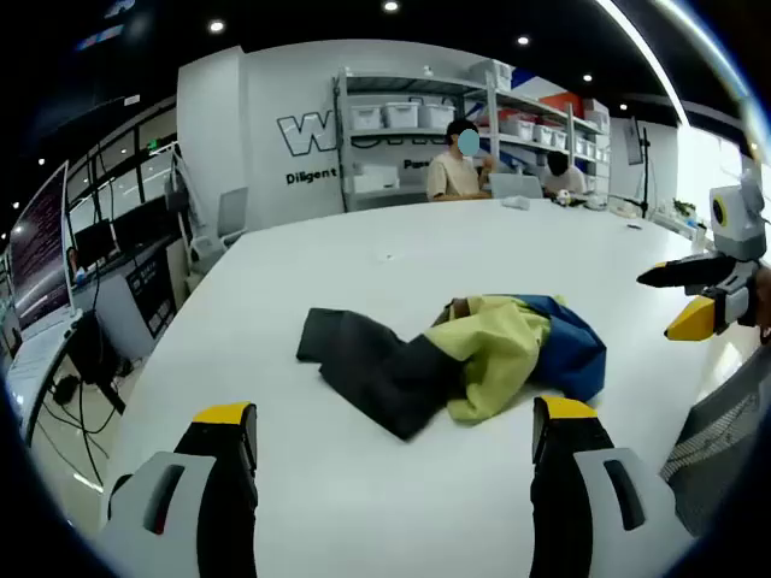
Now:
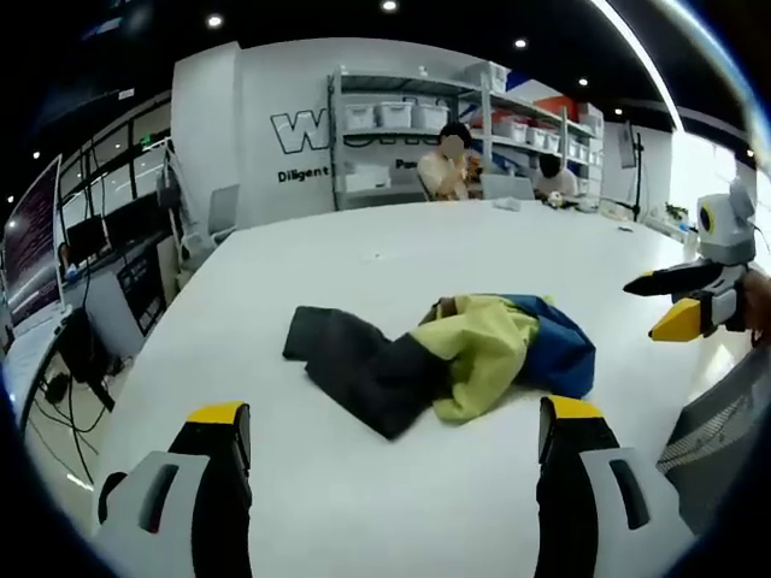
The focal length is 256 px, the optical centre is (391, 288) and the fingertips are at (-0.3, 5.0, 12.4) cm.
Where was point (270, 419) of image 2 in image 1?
[282, 420]
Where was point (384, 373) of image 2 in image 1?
[399, 375]
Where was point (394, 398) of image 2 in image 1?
[409, 399]
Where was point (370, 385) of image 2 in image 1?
[386, 387]
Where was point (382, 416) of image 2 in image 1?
[397, 416]
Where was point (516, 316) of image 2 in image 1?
[528, 316]
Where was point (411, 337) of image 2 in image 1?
[426, 339]
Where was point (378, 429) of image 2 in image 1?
[393, 429]
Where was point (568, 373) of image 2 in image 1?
[579, 374]
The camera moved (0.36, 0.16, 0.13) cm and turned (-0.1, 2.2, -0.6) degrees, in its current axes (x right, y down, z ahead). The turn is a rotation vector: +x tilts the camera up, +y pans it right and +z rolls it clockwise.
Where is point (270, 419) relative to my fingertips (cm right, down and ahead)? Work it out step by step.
Match in image 1: (282, 420)
Lens distortion: too large to triangulate
Estimated depth ~ 20.2 cm
Right of the camera ~ -11.6 cm
Down from the camera ~ 12.5 cm
From the fingertips = (right, down, depth) - fingertips = (-11.6, 12.5, 20.2) - (-0.3, 5.0, 12.4) = (-11.3, 7.5, 7.8) cm
Between the fingers? no
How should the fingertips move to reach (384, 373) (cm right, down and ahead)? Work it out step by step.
Match in image 1: (399, 375)
Lens distortion: small
Without the rotation = (399, 375) rotated by (0.1, -2.2, 0.6) degrees = (388, 374)
Disparity in x = 388 - 384 = 4 px, too small to triangulate
Estimated depth ~ 22.3 cm
Right of the camera ~ -0.6 cm
Down from the camera ~ 7.7 cm
From the fingertips = (right, down, depth) - fingertips = (-0.6, 7.7, 22.3) - (-0.3, 5.0, 12.4) = (-0.3, 2.7, 9.9) cm
Between the fingers? no
